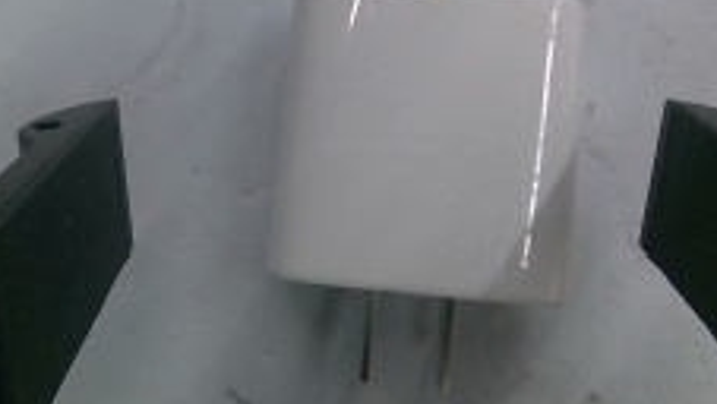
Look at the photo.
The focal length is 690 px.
distance camera the surface at x=661, y=392
Reply in plain English. Maybe 13.0 cm.
If I'm looking through this camera, how far away is the surface at x=548, y=228? Reply in plain English. Estimated at 10.3 cm.
is the surface at x=200, y=247 further away than 20 cm from cam
(yes/no) no
distance camera the surface at x=620, y=4
Reply in plain English. Depth: 13.3 cm.
hey which is further back, the surface at x=260, y=36 or the surface at x=522, y=244
Reply in plain English. The surface at x=260, y=36, it's more distant.
please estimate depth for the surface at x=617, y=216
Reply in plain English. About 13.1 cm from the camera.
